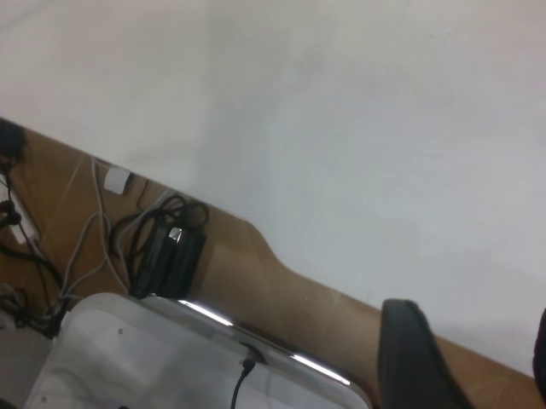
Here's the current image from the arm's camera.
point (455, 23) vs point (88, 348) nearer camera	point (455, 23)
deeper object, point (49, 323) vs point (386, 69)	point (49, 323)
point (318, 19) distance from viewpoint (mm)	470
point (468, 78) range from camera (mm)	433
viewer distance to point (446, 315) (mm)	407
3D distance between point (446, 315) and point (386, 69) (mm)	211
